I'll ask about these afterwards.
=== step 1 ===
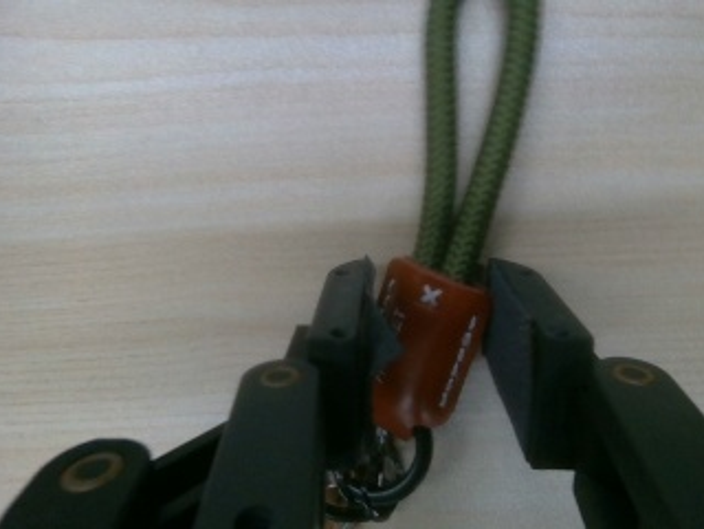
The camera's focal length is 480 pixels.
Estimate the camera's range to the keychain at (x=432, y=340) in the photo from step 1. 0.09m.
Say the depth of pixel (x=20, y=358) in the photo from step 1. 0.14m.
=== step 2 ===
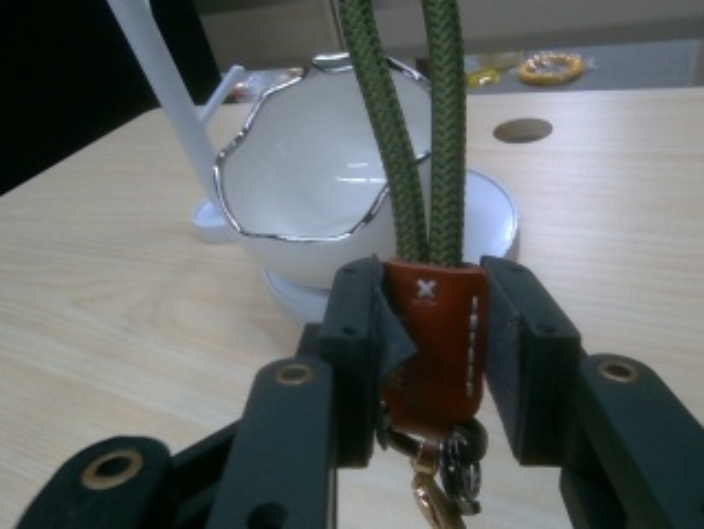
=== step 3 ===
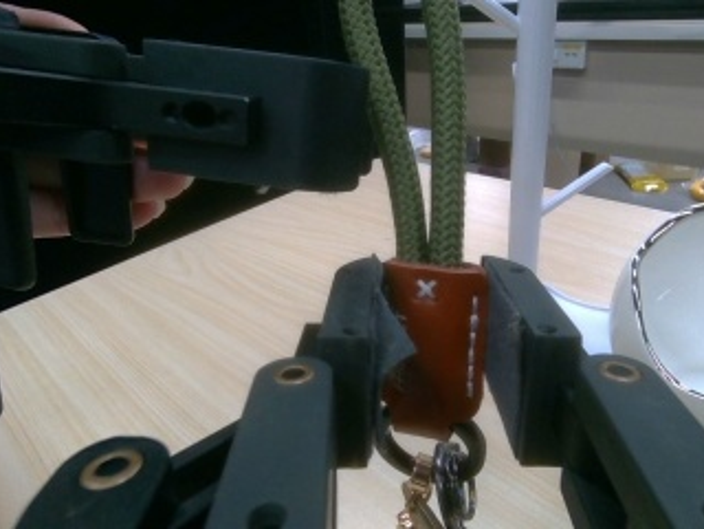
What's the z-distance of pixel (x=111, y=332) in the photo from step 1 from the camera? 0.13m.
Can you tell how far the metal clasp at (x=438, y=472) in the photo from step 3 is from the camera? 0.09m.
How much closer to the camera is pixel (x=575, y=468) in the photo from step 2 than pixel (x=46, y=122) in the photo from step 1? 0.06m.
